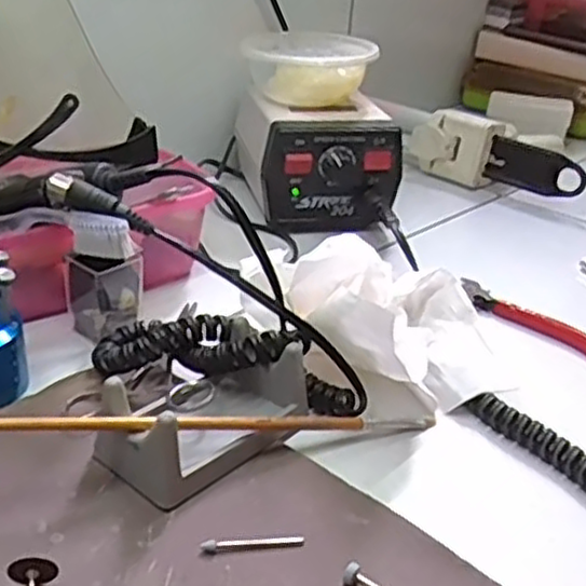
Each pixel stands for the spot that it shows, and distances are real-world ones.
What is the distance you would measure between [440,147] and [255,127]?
19.5 centimetres

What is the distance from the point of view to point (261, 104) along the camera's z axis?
2.003 ft

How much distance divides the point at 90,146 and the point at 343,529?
299mm

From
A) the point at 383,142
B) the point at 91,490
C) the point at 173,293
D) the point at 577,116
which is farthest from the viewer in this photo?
the point at 577,116

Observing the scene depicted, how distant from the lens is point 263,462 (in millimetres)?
363

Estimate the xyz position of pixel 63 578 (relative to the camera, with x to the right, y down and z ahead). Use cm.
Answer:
(-8.8, 11.0, 29.2)

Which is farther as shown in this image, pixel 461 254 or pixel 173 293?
pixel 461 254

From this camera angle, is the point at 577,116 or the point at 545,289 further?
the point at 577,116

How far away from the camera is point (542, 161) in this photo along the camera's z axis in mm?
677

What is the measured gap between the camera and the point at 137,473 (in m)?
0.332

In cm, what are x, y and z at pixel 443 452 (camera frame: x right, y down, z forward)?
(7.4, 7.9, 38.8)

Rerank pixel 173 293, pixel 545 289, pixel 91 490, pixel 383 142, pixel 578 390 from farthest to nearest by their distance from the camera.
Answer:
pixel 545 289 → pixel 383 142 → pixel 173 293 → pixel 578 390 → pixel 91 490

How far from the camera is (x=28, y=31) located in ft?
1.563

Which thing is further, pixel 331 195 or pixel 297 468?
pixel 331 195

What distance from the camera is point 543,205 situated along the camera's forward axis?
68.5 cm

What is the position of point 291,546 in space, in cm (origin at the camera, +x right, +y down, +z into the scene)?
(0.0, 10.3, 31.6)

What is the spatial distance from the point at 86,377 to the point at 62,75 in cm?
20.0

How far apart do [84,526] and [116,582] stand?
3.3 cm

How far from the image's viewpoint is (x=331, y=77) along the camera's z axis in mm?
590

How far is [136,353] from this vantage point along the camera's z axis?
39.4 cm

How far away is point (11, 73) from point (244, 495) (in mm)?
311

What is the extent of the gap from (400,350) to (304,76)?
280 millimetres

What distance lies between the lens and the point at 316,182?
0.586 metres
